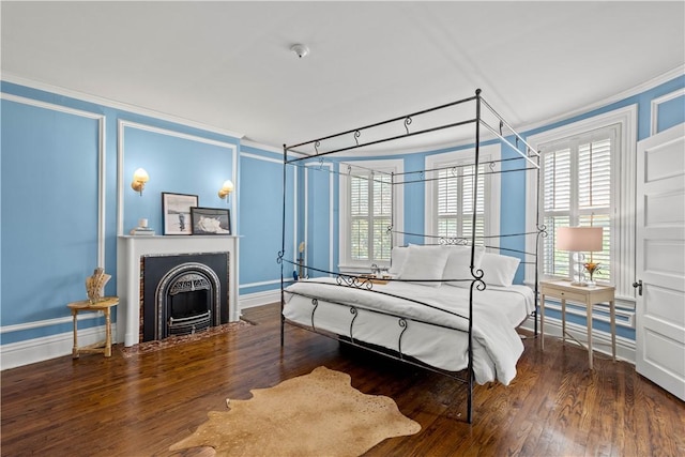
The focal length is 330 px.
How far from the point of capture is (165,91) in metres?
3.41

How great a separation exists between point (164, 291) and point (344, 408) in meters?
2.66

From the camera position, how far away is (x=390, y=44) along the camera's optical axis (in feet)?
8.25

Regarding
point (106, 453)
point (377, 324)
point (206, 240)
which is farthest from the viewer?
point (206, 240)

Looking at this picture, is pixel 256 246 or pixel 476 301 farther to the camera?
pixel 256 246

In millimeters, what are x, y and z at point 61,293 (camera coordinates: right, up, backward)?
(-2890, -672, -3393)

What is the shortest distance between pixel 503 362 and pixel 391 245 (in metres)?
3.61

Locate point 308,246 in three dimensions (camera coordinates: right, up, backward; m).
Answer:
(-0.62, -0.34, -6.10)

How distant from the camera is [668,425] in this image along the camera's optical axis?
7.21ft

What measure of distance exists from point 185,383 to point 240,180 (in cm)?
321

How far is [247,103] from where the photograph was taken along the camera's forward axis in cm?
372

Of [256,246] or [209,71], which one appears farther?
[256,246]

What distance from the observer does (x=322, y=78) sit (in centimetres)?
310

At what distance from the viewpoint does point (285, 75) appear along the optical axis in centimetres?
303

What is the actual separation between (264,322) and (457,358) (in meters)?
2.96

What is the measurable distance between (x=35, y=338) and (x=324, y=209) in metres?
4.17

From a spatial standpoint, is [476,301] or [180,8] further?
[476,301]

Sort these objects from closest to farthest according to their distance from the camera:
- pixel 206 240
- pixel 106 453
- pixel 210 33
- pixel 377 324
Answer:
pixel 106 453 < pixel 210 33 < pixel 377 324 < pixel 206 240

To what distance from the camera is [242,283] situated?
5.32 m

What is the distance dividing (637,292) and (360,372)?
267 centimetres

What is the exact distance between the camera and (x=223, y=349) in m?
3.56

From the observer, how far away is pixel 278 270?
5.92 m

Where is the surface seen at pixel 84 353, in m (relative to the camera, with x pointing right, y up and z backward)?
(-2.67, -1.29, -3.40)
